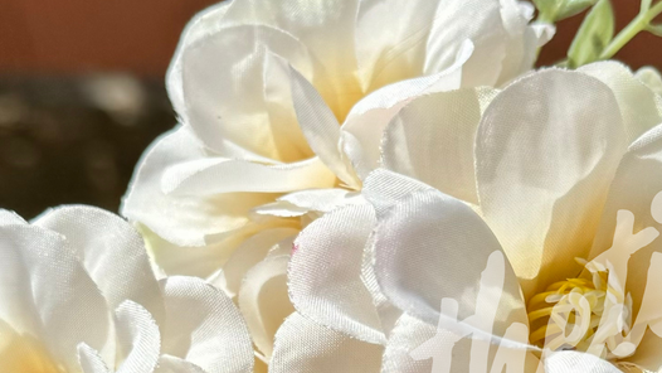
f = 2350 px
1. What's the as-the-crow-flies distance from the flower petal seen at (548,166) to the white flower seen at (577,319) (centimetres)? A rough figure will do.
2 cm.
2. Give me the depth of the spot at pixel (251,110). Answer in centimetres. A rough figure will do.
39 cm.
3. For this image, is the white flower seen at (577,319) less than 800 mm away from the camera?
Yep.
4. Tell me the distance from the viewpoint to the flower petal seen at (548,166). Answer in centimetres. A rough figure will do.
35 cm.
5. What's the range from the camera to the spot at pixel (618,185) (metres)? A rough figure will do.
0.35 m.
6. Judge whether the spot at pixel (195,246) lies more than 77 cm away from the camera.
Nope.
